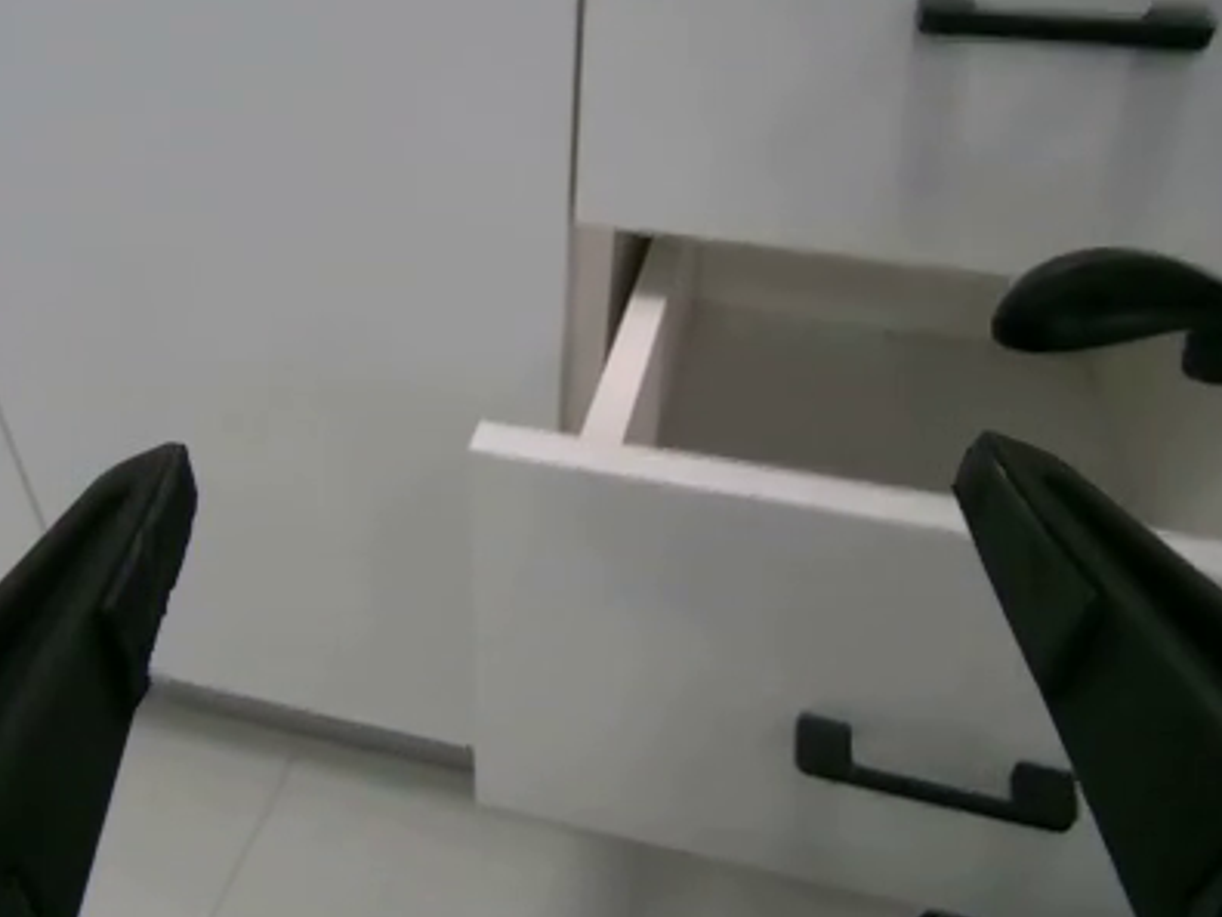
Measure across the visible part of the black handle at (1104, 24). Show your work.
True size ≈ 10.1 cm
Endpoints: (917, 15), (1213, 30)
Size in the image = √((1213 - 917)² + (30 - 15)²) = 296 px
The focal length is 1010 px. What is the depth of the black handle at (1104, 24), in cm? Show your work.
Depth = focal length × true size / size in the image = 1010 × 10.1 / 296 = 34.5 cm
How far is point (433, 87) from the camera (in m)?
0.451
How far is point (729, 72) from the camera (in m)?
0.417
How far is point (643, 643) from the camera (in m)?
0.375
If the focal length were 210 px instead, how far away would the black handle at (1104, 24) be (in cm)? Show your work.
Depth = focal length × true size / size in the image = 210 × 10.1 / 296 = 7.2 cm
